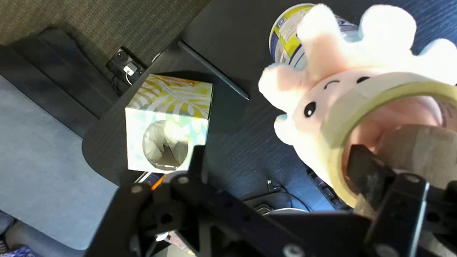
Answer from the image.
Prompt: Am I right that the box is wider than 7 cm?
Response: Yes.

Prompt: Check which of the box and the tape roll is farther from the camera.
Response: box

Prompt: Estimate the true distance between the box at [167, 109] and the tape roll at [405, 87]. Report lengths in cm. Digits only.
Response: 29.3

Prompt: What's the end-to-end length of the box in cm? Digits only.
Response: 16.3

